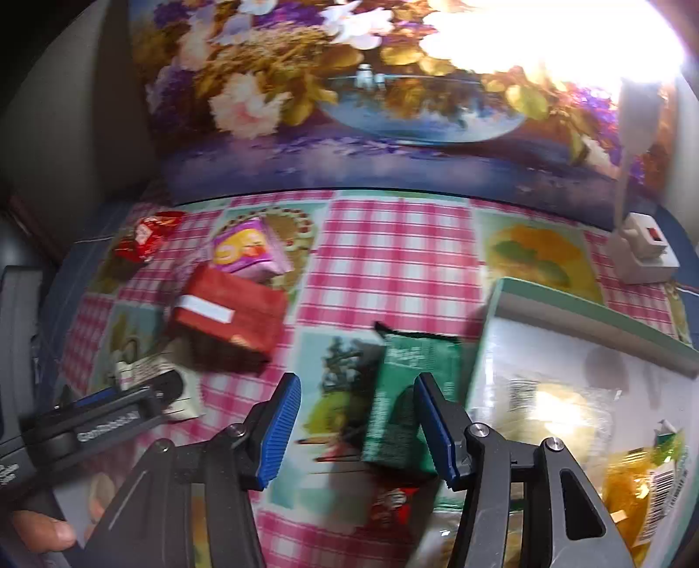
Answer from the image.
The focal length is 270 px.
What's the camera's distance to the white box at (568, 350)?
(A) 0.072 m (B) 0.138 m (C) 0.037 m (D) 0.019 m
B
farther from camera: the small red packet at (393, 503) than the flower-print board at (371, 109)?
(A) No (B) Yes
A
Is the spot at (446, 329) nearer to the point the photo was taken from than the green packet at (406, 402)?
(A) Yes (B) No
B
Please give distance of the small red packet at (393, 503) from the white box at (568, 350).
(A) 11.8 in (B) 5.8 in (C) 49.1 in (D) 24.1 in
B
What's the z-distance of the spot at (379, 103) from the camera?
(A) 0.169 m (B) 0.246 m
A
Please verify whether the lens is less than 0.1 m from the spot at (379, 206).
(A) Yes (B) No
B
